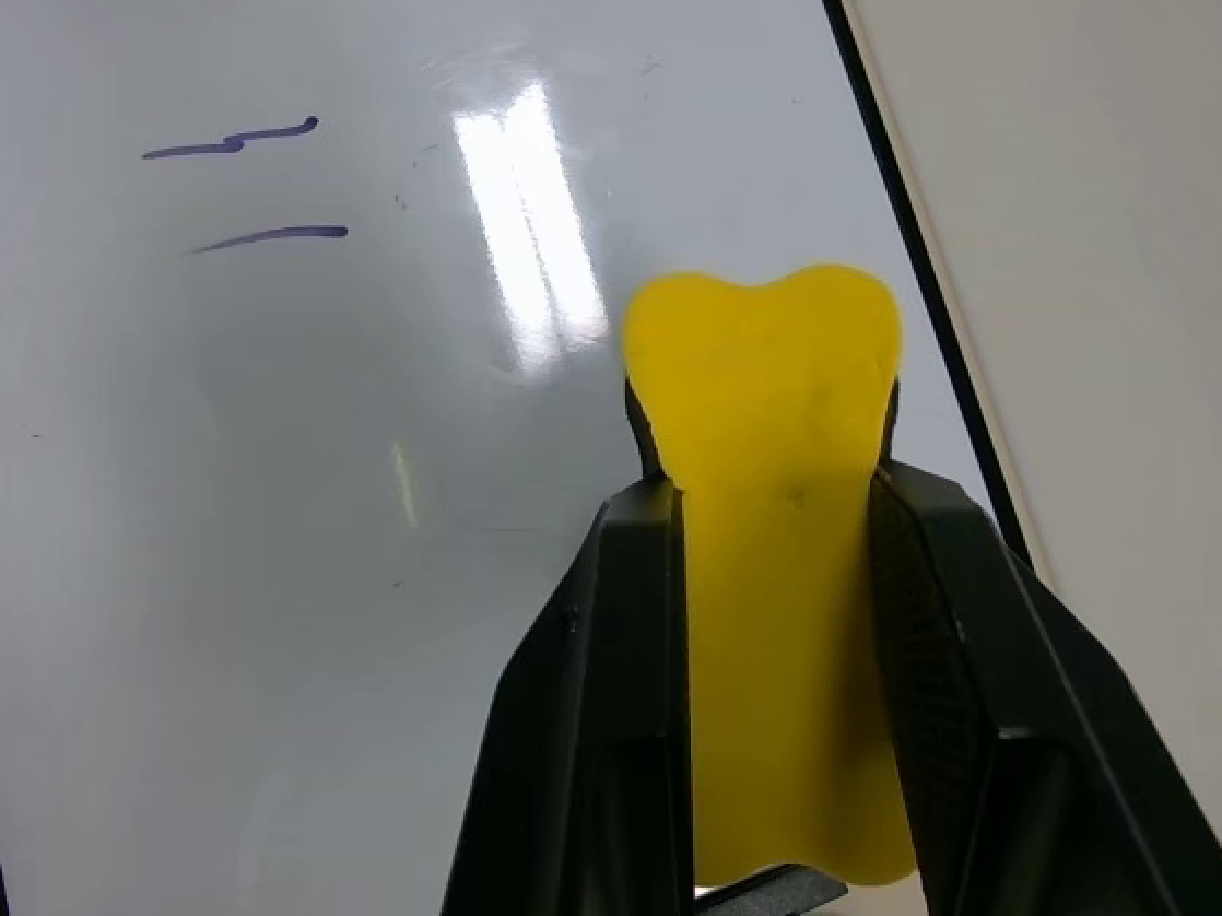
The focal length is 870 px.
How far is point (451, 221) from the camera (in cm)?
17.9
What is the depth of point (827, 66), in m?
0.19
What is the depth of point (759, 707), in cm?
8.9
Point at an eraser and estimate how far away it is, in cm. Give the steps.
Location: (772, 466)
Edge pixels: (761, 284), (773, 865)
Size in pixels = √((773 − 761)² + (865 − 284)²) = 581 px
Physical size ≈ 6.4 cm
Distance = focal length × physical size / size in pixels = 870 × 6.4 / 581 = 9.6 cm
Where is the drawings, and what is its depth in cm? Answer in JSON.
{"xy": [278, 235], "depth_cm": 17.4}
